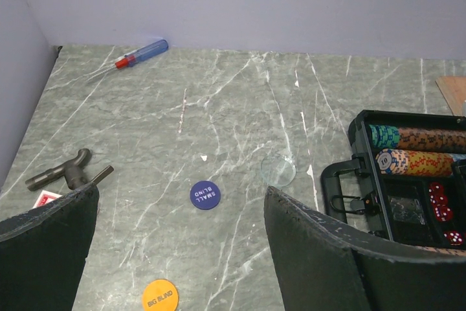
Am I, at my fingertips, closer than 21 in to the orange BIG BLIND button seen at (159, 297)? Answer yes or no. yes
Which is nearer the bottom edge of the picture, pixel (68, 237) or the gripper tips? pixel (68, 237)
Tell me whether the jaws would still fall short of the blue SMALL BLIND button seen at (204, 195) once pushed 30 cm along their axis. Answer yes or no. no
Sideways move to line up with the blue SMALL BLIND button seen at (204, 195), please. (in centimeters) 2.5 cm right
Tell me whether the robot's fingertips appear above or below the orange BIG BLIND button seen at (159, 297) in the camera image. above
